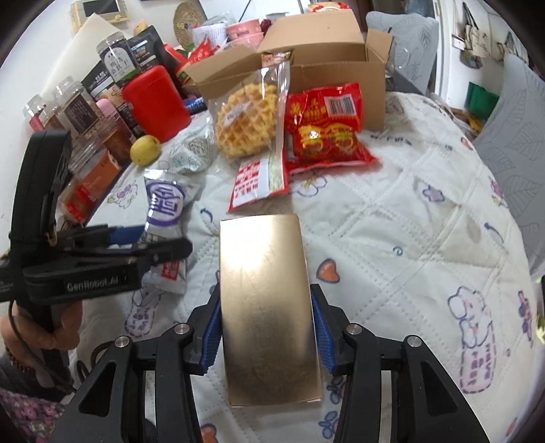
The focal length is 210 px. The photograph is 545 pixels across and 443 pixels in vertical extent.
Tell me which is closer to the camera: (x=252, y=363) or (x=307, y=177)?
(x=252, y=363)

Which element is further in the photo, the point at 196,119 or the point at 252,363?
the point at 196,119

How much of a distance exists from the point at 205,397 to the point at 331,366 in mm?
101

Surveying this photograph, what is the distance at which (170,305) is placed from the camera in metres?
0.154

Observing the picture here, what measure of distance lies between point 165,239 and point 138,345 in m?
0.107

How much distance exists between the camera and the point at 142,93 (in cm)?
26.1

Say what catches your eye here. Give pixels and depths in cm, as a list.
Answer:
- open cardboard box [327, 64]: 15.3 cm
- quilted cloth [425, 218]: 13.0 cm
- gold box [267, 306]: 9.2 cm

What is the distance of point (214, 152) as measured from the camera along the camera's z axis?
241 mm

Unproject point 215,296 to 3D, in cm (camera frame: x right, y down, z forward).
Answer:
(-2.6, 3.2, 9.9)

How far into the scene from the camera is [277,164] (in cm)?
17.7

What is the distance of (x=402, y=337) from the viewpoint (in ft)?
0.293

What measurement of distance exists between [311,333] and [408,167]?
6.85 inches

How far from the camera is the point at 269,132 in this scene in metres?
0.177

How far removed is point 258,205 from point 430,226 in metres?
0.143

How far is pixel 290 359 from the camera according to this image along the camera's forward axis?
0.080 metres

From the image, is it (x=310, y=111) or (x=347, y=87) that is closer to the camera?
(x=347, y=87)

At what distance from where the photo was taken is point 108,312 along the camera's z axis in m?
0.163

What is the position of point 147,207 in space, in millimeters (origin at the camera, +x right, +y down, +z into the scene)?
(-156, -33, 238)
